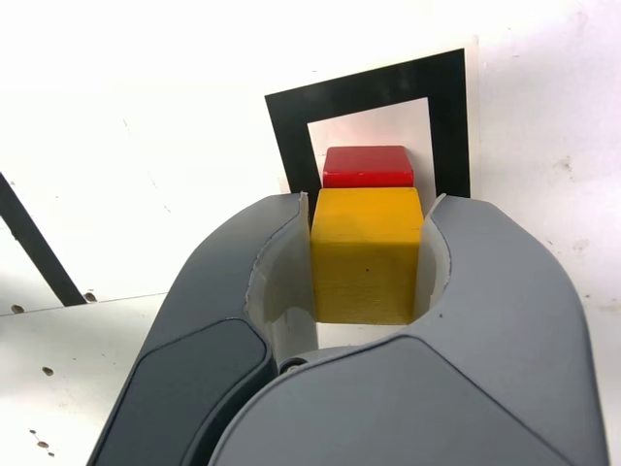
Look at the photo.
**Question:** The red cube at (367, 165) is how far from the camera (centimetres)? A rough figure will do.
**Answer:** approximately 17 cm

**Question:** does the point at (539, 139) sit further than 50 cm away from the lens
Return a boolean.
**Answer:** false

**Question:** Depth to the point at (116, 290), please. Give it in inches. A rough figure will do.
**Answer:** approximately 10 in

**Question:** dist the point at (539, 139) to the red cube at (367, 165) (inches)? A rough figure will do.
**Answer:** approximately 4 in

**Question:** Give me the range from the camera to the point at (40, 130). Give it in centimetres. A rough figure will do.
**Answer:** approximately 21 cm

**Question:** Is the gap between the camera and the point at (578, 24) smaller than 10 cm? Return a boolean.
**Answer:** false

